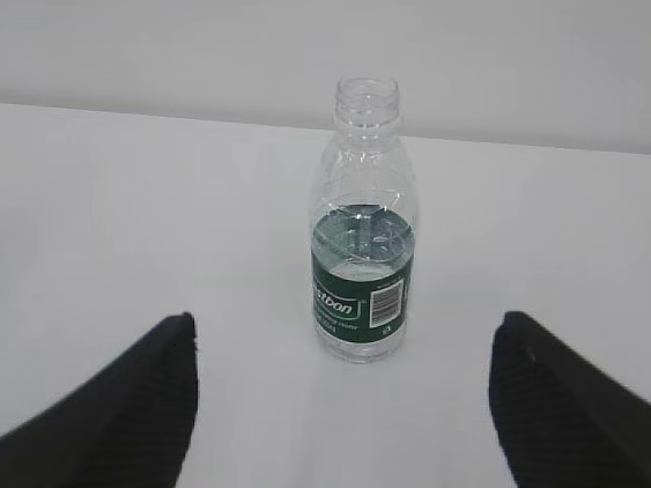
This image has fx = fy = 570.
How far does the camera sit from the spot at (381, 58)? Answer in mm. Approximately 516 mm
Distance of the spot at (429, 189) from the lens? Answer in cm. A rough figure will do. Approximately 48 cm
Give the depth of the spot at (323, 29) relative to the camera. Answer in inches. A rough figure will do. Approximately 20 in
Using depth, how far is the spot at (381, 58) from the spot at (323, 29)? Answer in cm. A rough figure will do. Approximately 6 cm
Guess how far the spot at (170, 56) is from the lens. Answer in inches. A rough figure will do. Approximately 22 in
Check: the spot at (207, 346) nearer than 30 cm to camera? No
